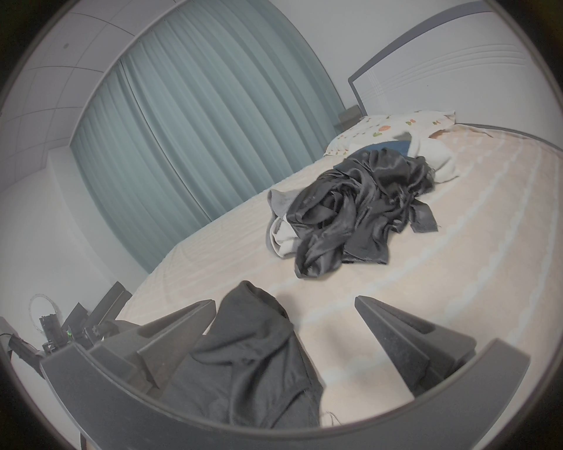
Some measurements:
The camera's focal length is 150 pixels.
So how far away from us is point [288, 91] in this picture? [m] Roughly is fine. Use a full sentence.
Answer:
From where the picture was taken, point [288, 91] is about 1.07 m away.
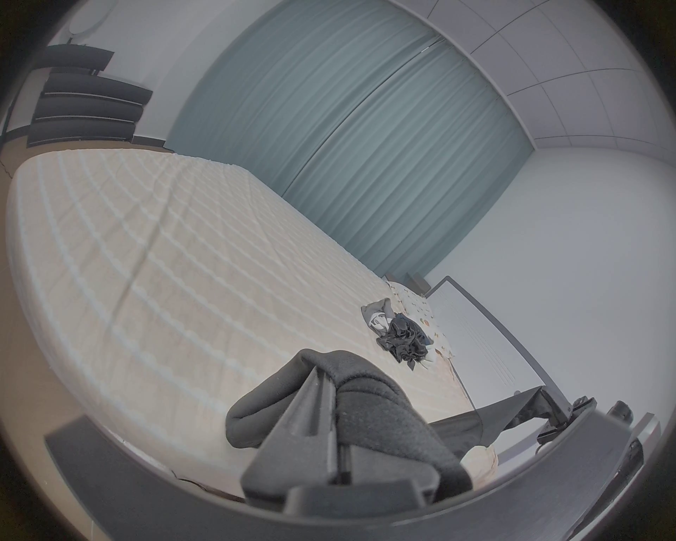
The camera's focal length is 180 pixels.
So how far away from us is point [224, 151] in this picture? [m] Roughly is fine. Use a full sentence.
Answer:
From where the picture was taken, point [224, 151] is about 1.44 m away.
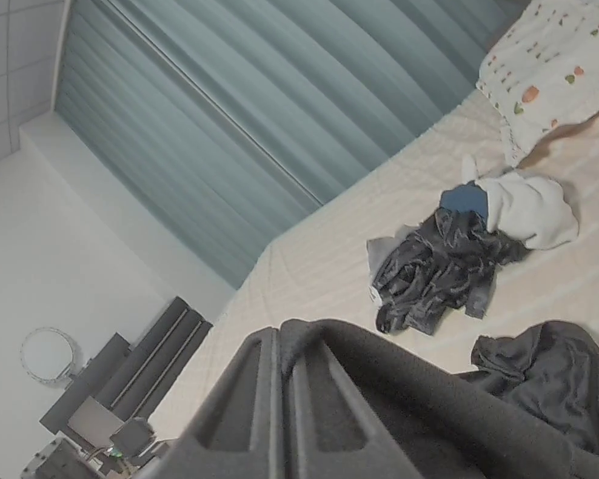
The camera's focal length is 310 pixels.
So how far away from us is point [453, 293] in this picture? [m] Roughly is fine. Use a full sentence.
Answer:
From where the picture was taken, point [453, 293] is about 0.57 m away.
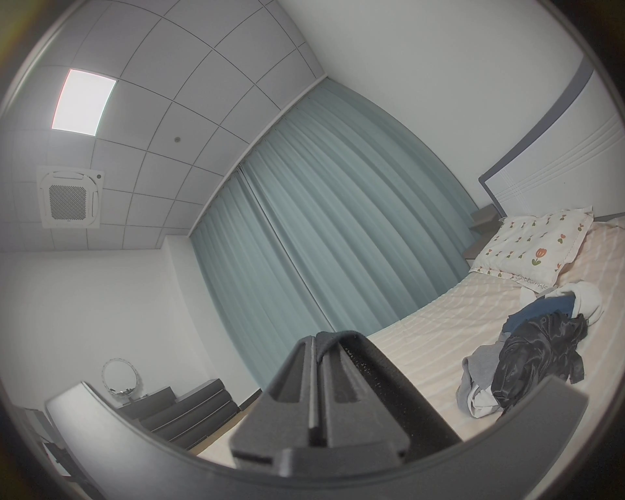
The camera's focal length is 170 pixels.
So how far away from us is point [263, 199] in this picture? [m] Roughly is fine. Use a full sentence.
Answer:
From where the picture was taken, point [263, 199] is about 1.93 m away.
